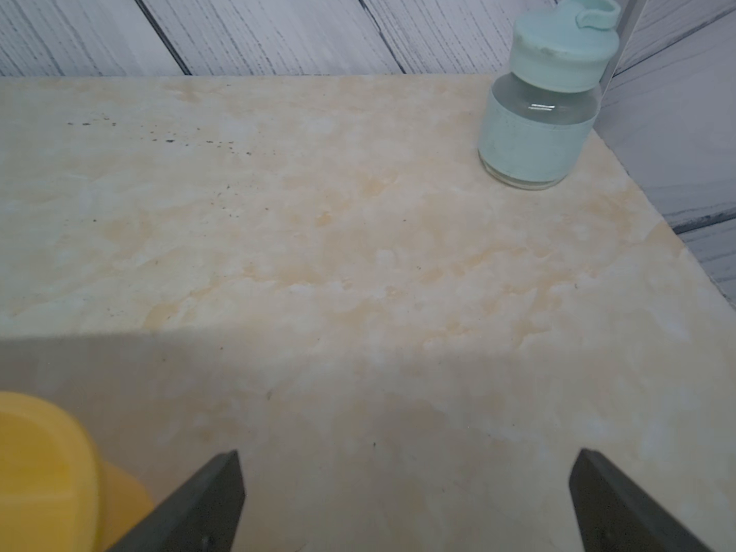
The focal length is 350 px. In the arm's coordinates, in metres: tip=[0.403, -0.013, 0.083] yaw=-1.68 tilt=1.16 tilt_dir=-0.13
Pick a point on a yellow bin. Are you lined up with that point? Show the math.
Yellow bin: pixel (20, 486)
Spot straight below the gripper: (403, 494)
Offset right in the image ≈ -0.142 m
Offset up in the image ≈ -0.004 m
Image right, in the arm's axes = (cos(yaw), sin(yaw)) = (cos(-1.68), sin(-1.68)) = (-0.109, -0.994)
Image up, in the arm's axes = (-sin(yaw), cos(yaw)) = (0.994, -0.109)
Move = offset right * image right + offset up * image up = -0.142 * (-0.109, -0.994) + (-0.004) * (0.994, -0.109) = (0.012, 0.142) m
Goal = tip + move = (0.403, -0.013) + (0.012, 0.142) = (0.415, 0.129) m
Length of the move = sqrt(0.012^2 + 0.142^2) = 0.143 m
Lined up (within 0.02 m)? 0.143 >= 0.02, so no
